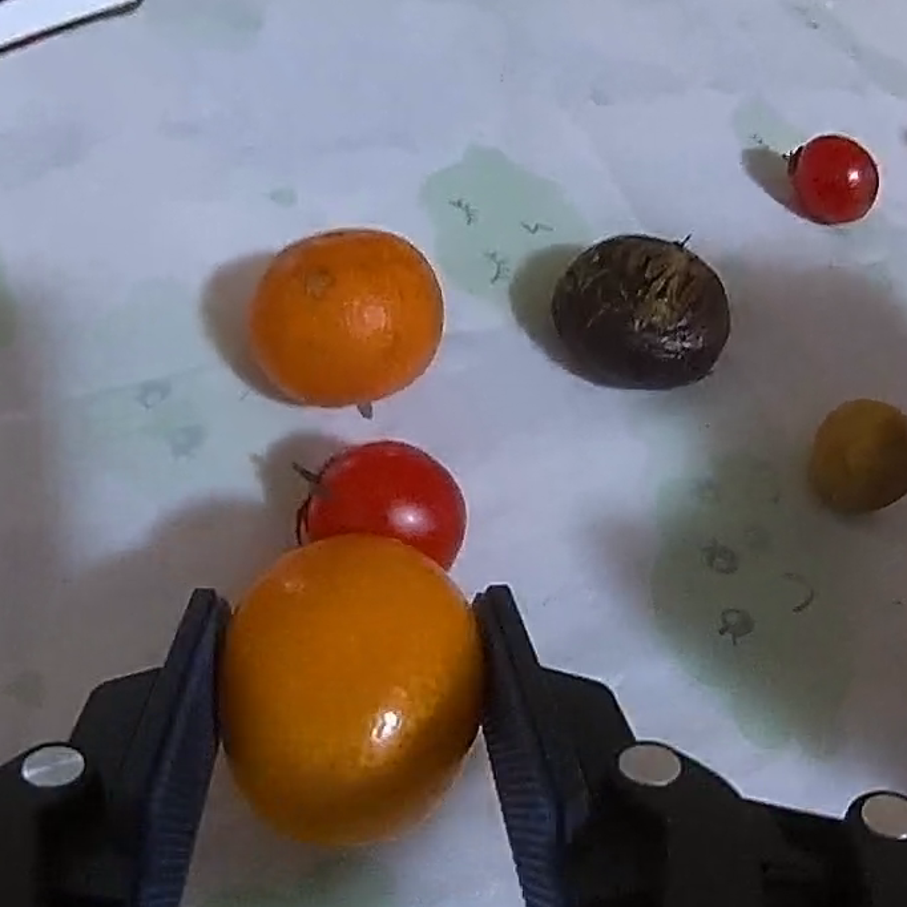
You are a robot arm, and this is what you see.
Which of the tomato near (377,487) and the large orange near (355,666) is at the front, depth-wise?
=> large orange
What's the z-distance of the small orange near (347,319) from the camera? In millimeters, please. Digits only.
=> 149
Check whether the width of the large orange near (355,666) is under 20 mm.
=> no
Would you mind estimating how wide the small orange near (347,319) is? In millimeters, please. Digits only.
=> 38
